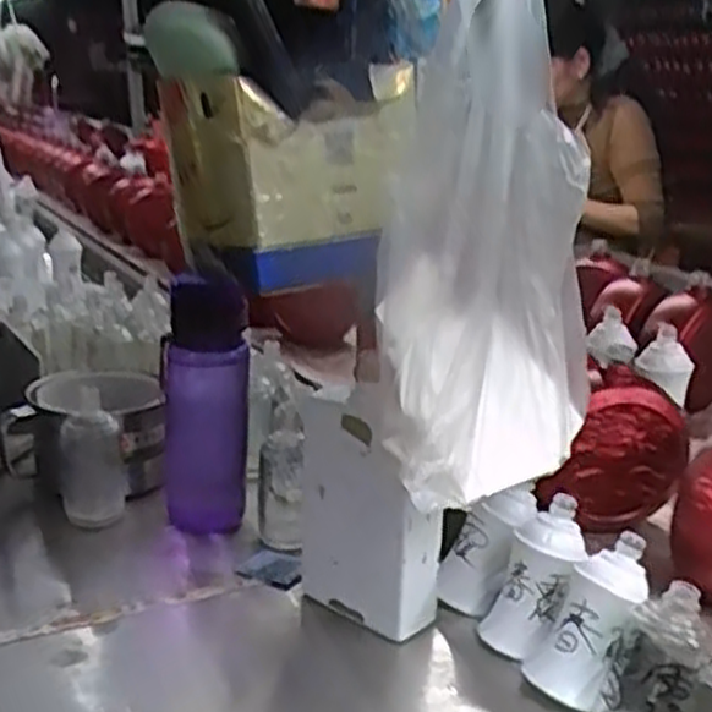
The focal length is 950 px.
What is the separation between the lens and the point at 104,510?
0.87 meters

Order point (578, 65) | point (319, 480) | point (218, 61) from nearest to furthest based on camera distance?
point (218, 61) → point (319, 480) → point (578, 65)

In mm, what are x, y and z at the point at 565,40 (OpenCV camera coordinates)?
(450, -674, 2068)

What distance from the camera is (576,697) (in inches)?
24.63

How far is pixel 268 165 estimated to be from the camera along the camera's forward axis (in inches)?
24.60

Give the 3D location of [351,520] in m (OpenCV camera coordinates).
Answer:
(-0.003, 0.127, 0.727)

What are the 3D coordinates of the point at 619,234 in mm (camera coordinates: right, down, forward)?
(589, -271, 2132)

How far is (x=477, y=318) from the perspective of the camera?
21.74 inches

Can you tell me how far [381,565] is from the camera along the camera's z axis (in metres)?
0.70

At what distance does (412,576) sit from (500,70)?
35.7cm

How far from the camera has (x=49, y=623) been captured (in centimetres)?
71.0

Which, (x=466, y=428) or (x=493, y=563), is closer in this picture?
(x=466, y=428)

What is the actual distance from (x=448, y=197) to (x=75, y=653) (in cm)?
40.8

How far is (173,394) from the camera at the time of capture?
0.86 meters

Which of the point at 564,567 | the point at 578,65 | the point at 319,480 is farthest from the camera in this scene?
the point at 578,65

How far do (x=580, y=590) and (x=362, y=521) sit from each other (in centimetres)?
17.0

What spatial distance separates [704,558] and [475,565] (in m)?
0.17

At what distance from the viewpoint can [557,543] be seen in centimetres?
68.1

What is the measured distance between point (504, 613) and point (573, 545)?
0.07 metres

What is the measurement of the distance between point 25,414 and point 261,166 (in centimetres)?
42.5

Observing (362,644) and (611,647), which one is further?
(362,644)

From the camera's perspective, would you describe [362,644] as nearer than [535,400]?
No

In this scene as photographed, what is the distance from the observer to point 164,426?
89.1 centimetres
